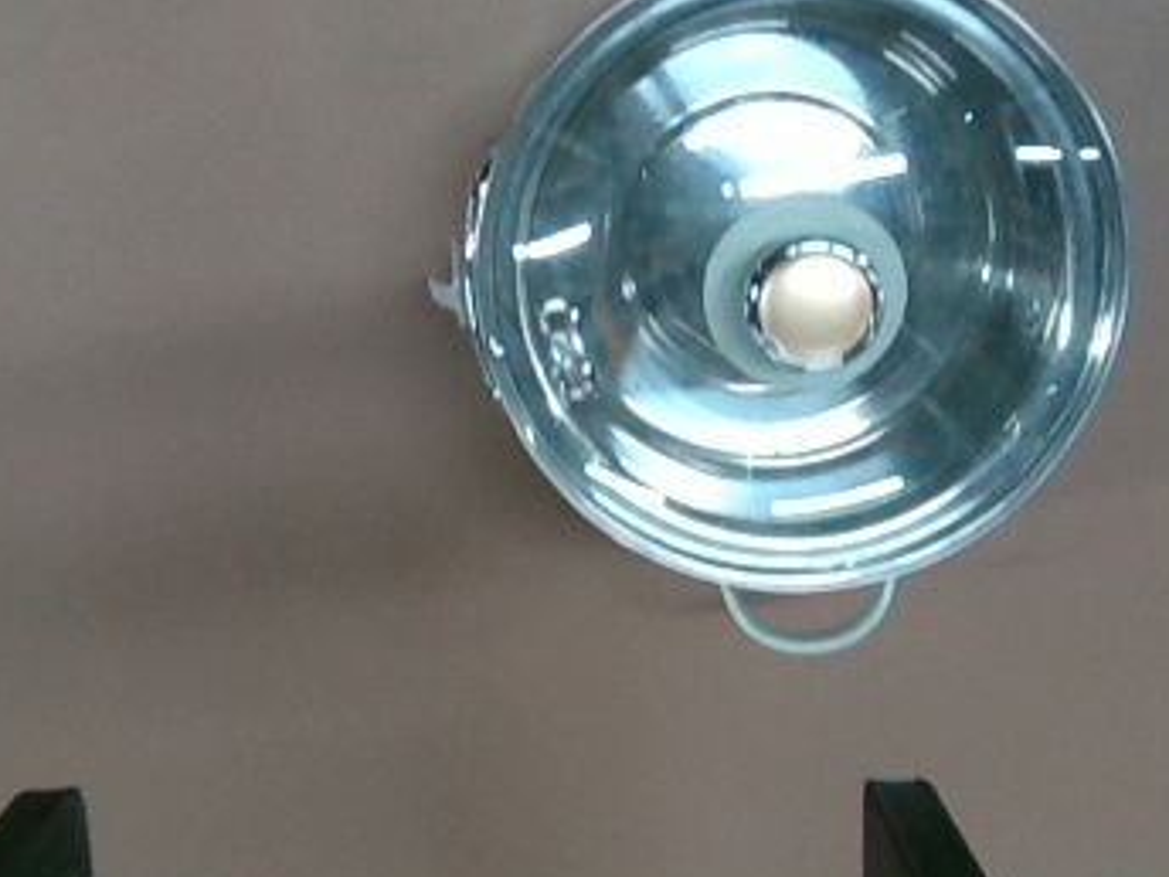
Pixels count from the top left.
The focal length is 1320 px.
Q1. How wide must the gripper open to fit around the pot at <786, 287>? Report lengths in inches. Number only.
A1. 9.4

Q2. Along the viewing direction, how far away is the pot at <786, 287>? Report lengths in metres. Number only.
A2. 0.425

